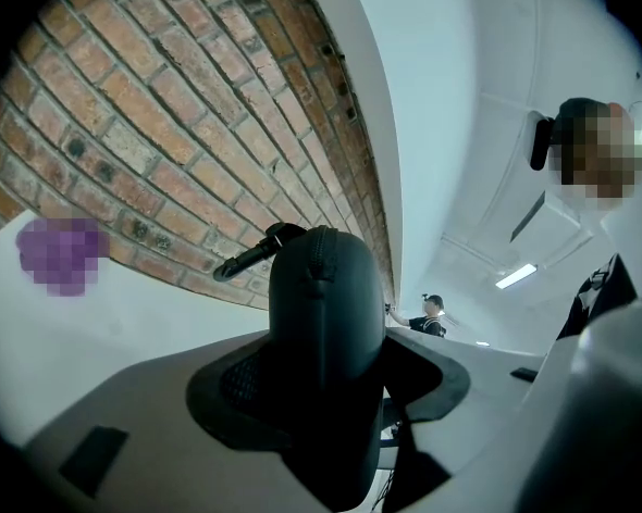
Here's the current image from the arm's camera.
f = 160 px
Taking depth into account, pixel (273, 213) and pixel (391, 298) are two hundred sixty-seven centimetres apart.
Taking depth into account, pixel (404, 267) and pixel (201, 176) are one hundred forty-four centimetres apart.
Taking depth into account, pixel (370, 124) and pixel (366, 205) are thirty-six centimetres apart.
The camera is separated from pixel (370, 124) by thirty-nine centimetres.
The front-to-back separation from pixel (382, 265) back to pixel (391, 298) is one hundred twenty-nine centimetres.
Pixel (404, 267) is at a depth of one hundred thirty-one centimetres.
